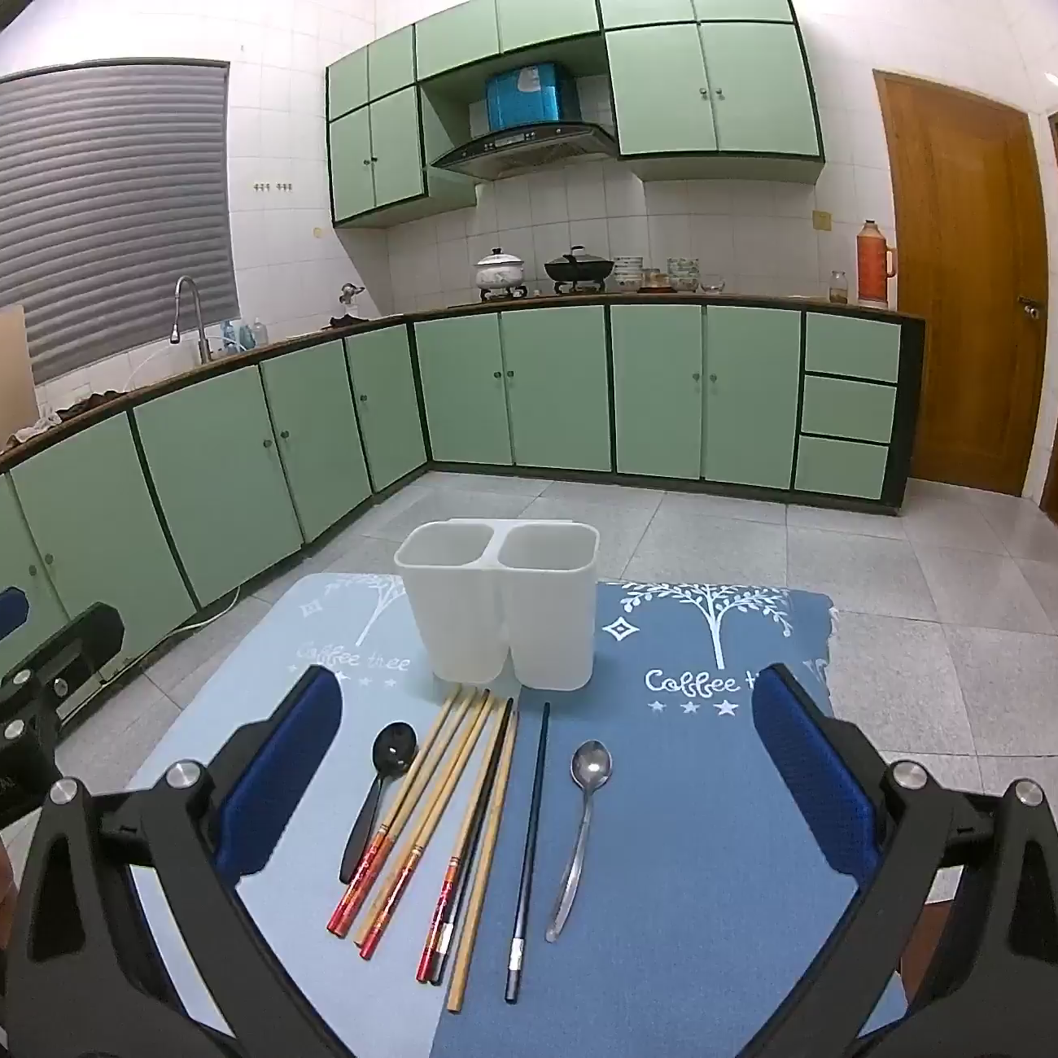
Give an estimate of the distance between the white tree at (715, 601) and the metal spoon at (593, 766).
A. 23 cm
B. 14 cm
A
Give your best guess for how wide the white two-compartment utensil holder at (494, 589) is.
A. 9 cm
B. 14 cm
B
